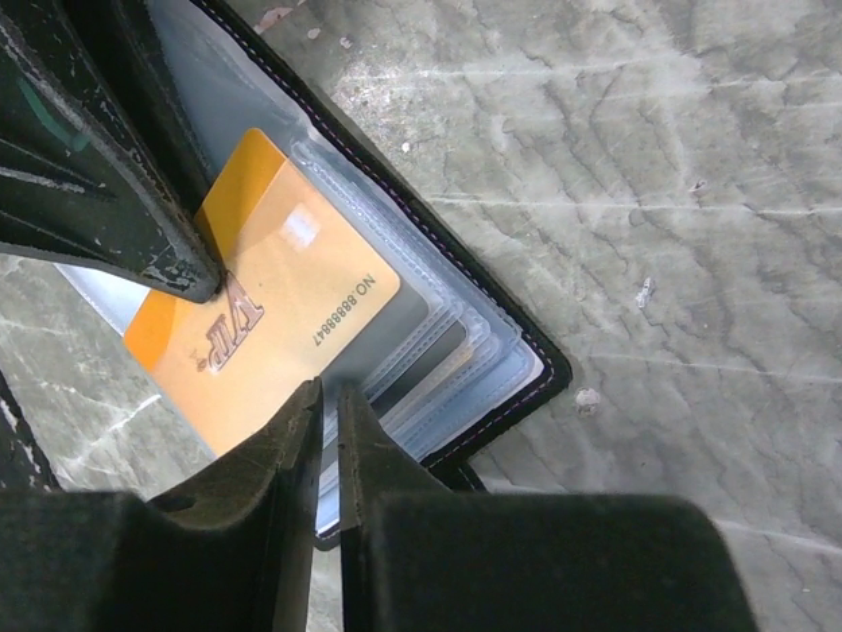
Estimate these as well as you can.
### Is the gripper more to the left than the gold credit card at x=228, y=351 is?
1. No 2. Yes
1. No

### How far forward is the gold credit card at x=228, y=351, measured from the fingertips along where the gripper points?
1.6 cm

